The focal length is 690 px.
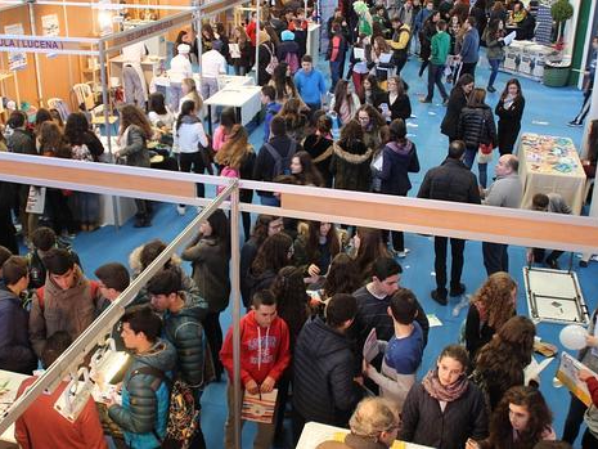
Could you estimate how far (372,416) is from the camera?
2815 mm

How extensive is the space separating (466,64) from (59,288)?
31.5ft

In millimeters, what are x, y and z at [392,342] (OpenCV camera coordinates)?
(468, 591, 3492)

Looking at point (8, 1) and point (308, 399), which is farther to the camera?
point (8, 1)

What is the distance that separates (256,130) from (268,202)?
15.2ft

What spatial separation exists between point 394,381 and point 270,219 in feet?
5.02

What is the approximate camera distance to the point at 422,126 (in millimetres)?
10709

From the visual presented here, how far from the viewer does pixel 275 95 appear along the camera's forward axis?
8253 mm

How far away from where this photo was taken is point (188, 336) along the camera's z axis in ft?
11.2

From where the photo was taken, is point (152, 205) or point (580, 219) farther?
point (152, 205)

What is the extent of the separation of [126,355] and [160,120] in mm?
5448

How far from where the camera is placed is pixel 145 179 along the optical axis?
138 inches

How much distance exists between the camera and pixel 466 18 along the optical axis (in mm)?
13790

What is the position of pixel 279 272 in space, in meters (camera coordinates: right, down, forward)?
(-0.11, 0.27, 3.93)

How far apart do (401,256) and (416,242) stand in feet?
1.35

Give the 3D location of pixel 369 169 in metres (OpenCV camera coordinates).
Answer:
(0.64, -0.50, 6.33)

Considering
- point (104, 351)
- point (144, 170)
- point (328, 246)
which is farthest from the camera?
point (328, 246)

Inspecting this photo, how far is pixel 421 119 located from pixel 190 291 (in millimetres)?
7925

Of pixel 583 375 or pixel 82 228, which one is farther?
pixel 82 228

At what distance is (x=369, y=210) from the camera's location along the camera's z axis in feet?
10.7

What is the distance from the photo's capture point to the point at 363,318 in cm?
384

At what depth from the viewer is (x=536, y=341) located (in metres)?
5.37

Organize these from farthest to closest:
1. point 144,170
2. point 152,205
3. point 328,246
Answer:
point 152,205, point 328,246, point 144,170
